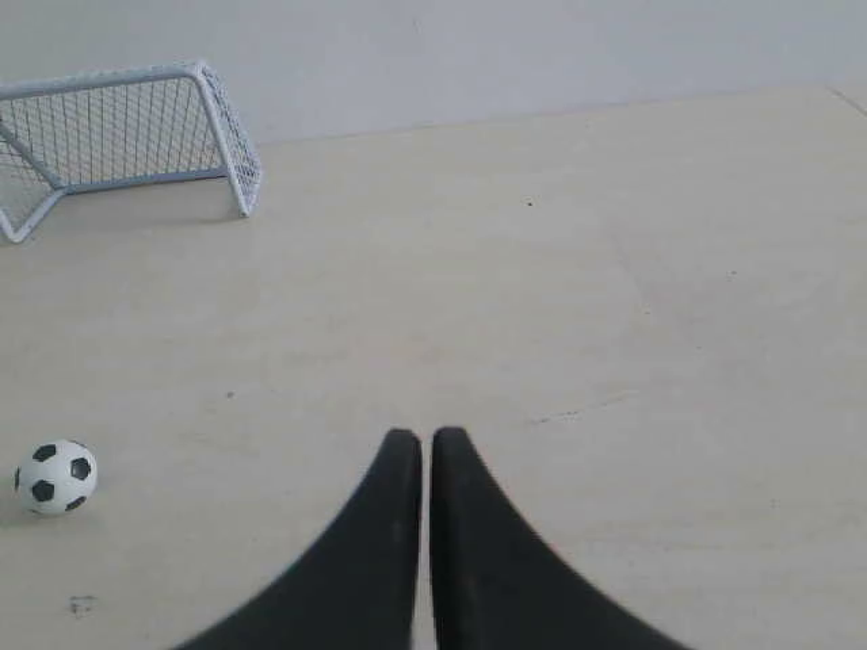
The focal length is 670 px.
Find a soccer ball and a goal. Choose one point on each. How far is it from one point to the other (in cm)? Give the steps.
Soccer ball: pixel (54, 477), depth ≈ 31.3 cm
Goal: pixel (123, 136), depth ≈ 63.9 cm
Offset across the image ≈ 26.5 cm
Depth offset = 63.9 - 31.3 = 32.6 cm
Straight-line distance = √(offset across the image² + depth offset²) = √(26.5² + 32.6²) = 42.0 cm
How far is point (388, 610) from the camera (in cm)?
6.5
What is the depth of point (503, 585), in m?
0.070
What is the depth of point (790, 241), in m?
0.441
